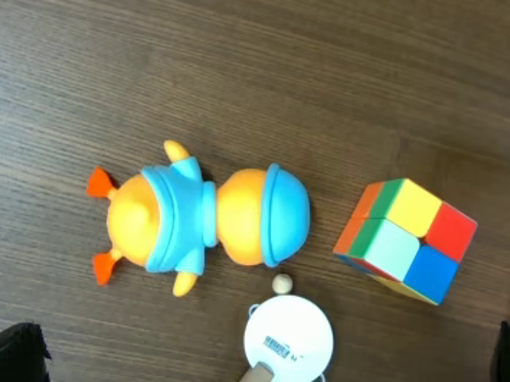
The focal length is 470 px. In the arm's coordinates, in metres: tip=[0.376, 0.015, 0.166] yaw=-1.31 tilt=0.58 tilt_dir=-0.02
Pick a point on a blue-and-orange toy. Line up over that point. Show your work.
Blue-and-orange toy: at (173, 214)
Where the gripper would land: (211, 269)
Offset right in the image ≈ -0.022 m
Offset up in the image ≈ 0.031 m
Image right, in the arm's axes = (cos(yaw), sin(yaw)) = (cos(-1.31), sin(-1.31)) = (0.258, -0.966)
Image up, in the arm's axes = (-sin(yaw), cos(yaw)) = (0.966, 0.258)
Move = offset right × image right + offset up × image up = -0.022 × (0.258, -0.966) + 0.031 × (0.966, 0.258) = (0.024, 0.029) m
Goal = tip + move = (0.376, 0.015) + (0.024, 0.029) = (0.400, 0.044) m
Length of the move = √(0.024² + 0.029²) = 0.038 m
Lined up to begin with (within 0.02 m)? 0.038 ≥ 0.02, so no
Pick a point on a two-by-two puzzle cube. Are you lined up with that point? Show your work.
Two-by-two puzzle cube: at (406, 237)
Where the gripper would land: (211, 269)
Offset right in the image ≈ 0.098 m
Offset up in the image ≈ 0.021 m
Image right, in the arm's axes = (cos(yaw), sin(yaw)) = (cos(-1.31), sin(-1.31)) = (0.258, -0.966)
Image up, in the arm's axes = (-sin(yaw), cos(yaw)) = (0.966, 0.258)
Move = offset right × image right + offset up × image up = 0.098 × (0.258, -0.966) + 0.021 × (0.966, 0.258) = (0.046, -0.089) m
Goal = tip + move = (0.376, 0.015) + (0.046, -0.089) = (0.422, -0.074) m
Length of the move = √(0.046² + (-0.089)²) = 0.100 m
Lined up (within 0.02 m)? 0.100 ≥ 0.02, so no
